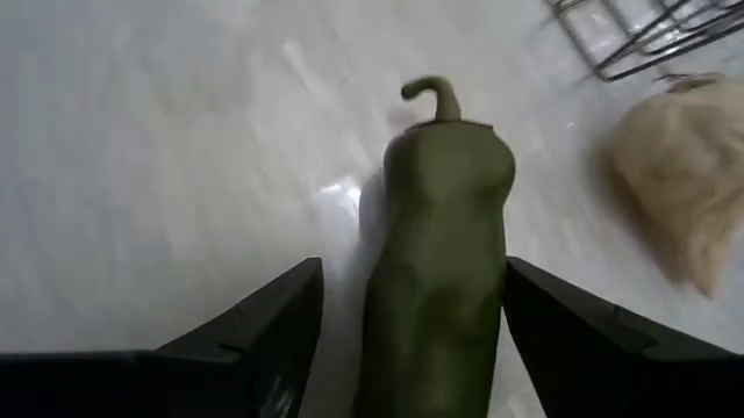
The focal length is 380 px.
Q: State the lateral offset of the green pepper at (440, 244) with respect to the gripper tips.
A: right by 0.5 centimetres
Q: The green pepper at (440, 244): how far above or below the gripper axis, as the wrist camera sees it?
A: up by 1.6 centimetres
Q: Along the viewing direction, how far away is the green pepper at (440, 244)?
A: roughly 9.1 centimetres
